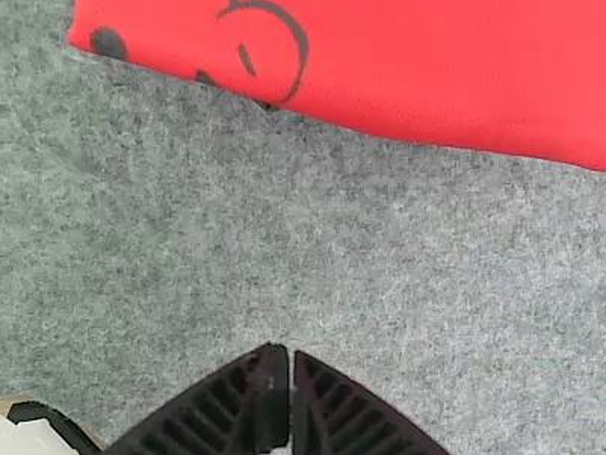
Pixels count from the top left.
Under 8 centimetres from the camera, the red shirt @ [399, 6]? no
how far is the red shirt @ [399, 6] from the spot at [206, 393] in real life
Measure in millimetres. roughly 103 millimetres
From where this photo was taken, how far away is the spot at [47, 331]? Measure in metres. roughly 0.242 metres
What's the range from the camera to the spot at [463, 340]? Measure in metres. roughly 0.273 metres
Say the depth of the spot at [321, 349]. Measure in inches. roughly 10.3 inches
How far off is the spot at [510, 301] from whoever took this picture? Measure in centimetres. roughly 27.4 centimetres
